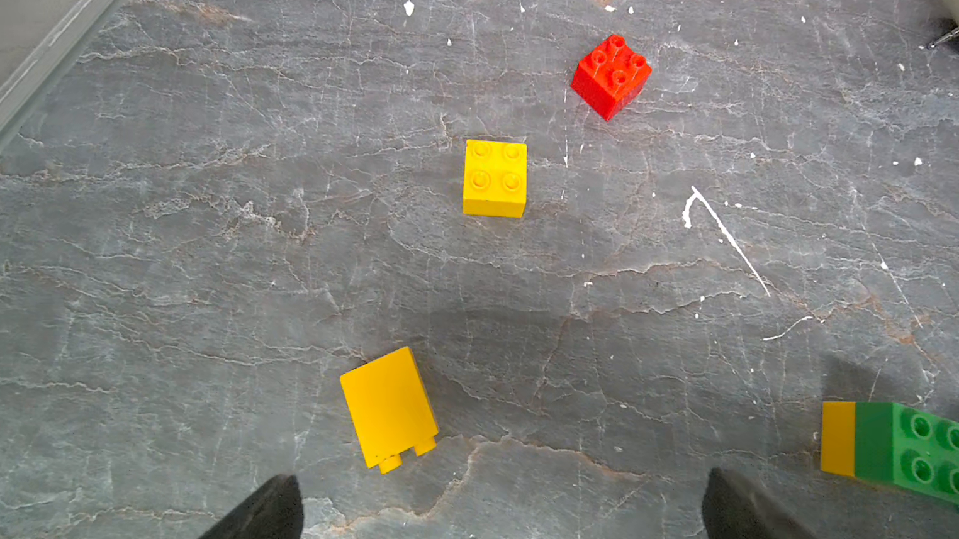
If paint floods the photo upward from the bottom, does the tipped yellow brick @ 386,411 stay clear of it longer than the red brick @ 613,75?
no
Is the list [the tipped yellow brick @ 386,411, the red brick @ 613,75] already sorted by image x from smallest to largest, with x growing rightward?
yes
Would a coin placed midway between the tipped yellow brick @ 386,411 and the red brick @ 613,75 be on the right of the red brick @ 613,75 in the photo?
no
